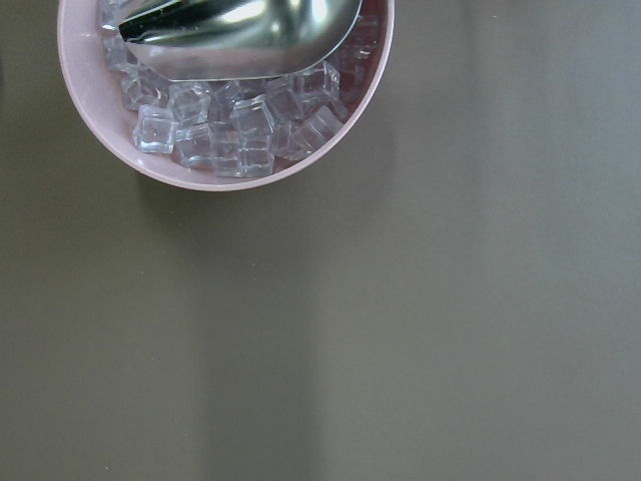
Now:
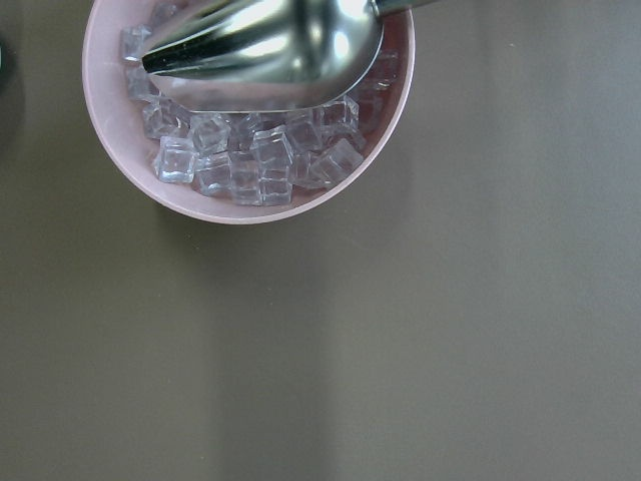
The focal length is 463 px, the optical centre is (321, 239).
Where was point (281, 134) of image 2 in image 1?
[262, 103]
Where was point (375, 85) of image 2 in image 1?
[355, 53]
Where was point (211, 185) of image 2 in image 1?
[192, 158]
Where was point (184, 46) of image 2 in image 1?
[162, 12]
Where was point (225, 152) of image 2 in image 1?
[206, 123]
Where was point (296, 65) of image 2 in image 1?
[275, 29]
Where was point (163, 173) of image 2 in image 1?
[142, 143]
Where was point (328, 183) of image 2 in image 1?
[309, 153]
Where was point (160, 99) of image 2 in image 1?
[139, 70]
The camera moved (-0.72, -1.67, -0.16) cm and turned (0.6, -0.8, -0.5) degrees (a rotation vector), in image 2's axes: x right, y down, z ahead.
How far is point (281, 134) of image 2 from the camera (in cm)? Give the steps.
In image 1: (262, 103)
Lens distortion: small
With the camera's turn undone = (262, 103) rotated by (-0.6, 0.8, 0.5) degrees = (270, 108)
Parallax in y = 108 - 134 = -26 px
Pixels from centre = 108 - 239 = -131 px
Depth = (focal length * move down - pixels from centre * move ahead) / parallax = (463 * (-1.67) - (-131) * (-0.16)) / (-26) = (-773.21 - 20.96) / (-26) = -794.17 / (-26) = 30.5 cm
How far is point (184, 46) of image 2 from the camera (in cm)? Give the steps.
In image 1: (162, 12)
Lens distortion: small
With the camera's turn undone = (162, 12) rotated by (-0.6, 0.8, 0.5) degrees = (172, 18)
Parallax in y = 18 - 46 = -28 px
Pixels from centre = 18 - 239 = -221 px
Depth = (focal length * move down - pixels from centre * move ahead) / parallax = (463 * (-1.67) - (-221) * (-0.16)) / (-28) = (-773.21 - 35.36) / (-28) = -808.57 / (-28) = 28.9 cm
